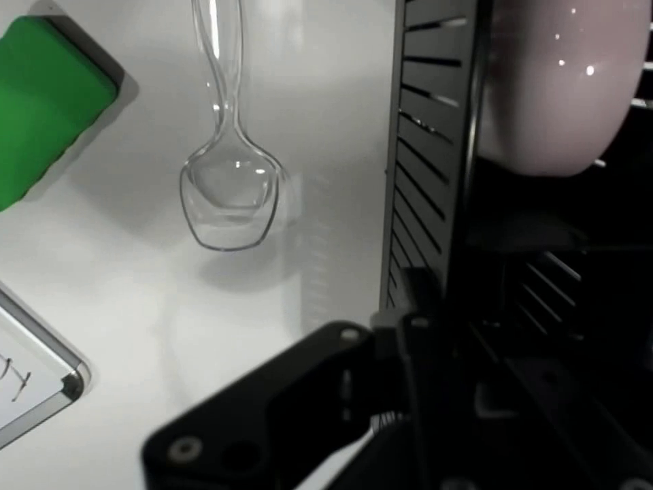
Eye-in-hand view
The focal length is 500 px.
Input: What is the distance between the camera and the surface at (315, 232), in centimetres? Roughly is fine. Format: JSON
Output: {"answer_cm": 33}
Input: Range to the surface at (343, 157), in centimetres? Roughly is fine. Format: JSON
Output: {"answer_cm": 31}
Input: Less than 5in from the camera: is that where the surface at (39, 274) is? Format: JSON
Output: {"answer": false}
